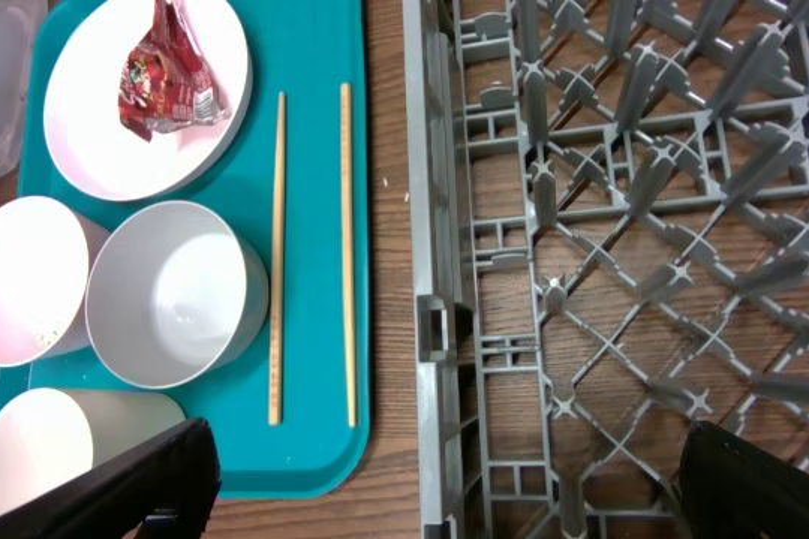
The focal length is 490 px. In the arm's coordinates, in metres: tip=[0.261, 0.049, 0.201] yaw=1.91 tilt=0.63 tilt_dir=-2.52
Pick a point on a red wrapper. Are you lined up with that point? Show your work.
Red wrapper: at (170, 96)
Where the gripper would land if lowered vertically: (514, 382)
Error right in the image ≈ -0.240 m
Error up in the image ≈ 0.196 m
Image right, in the arm's axes = (cos(yaw), sin(yaw)) = (cos(1.91), sin(1.91)) = (-0.333, 0.943)
Image up, in the arm's axes = (-sin(yaw), cos(yaw)) = (-0.943, -0.333)
Move = error right × image right + error up × image up = -0.240 × (-0.333, 0.943) + 0.196 × (-0.943, -0.333) = (-0.105, -0.292) m
New position = tip + move = (0.261, 0.049) + (-0.105, -0.292) = (0.156, -0.243) m
Length of the move = √((-0.105)² + (-0.292)²) = 0.310 m
Lined up (within 0.02 m)? 0.310 ≥ 0.02, so no
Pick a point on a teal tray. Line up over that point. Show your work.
Teal tray: at (286, 463)
Where the gripper would land if lowered vertically: (514, 382)
Error right in the image ≈ -0.149 m
Error up in the image ≈ -0.057 m
Image right, in the arm's axes = (cos(yaw), sin(yaw)) = (cos(1.91), sin(1.91)) = (-0.333, 0.943)
Image up, in the arm's axes = (-sin(yaw), cos(yaw)) = (-0.943, -0.333)
Move = error right × image right + error up × image up = -0.149 × (-0.333, 0.943) + (-0.057) × (-0.943, -0.333) = (0.103, -0.122) m
New position = tip + move = (0.261, 0.049) + (0.103, -0.122) = (0.364, -0.073) m
Length of the move = √(0.103² + (-0.122)²) = 0.160 m
Lined up before moving (within 0.02 m)? 0.160 ≥ 0.02, so no
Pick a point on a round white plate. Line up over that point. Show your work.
Round white plate: at (119, 166)
Where the gripper would land if lowered vertically: (514, 382)
Error right in the image ≈ -0.311 m
Error up in the image ≈ 0.159 m
Image right, in the arm's axes = (cos(yaw), sin(yaw)) = (cos(1.91), sin(1.91)) = (-0.333, 0.943)
Image up, in the arm's axes = (-sin(yaw), cos(yaw)) = (-0.943, -0.333)
Move = error right × image right + error up × image up = -0.311 × (-0.333, 0.943) + 0.159 × (-0.943, -0.333) = (-0.046, -0.346) m
New position = tip + move = (0.261, 0.049) + (-0.046, -0.346) = (0.215, -0.297) m
Length of the move = √((-0.046)² + (-0.346)²) = 0.349 m
Lined up before moving (within 0.02 m)? 0.349 ≥ 0.02, so no
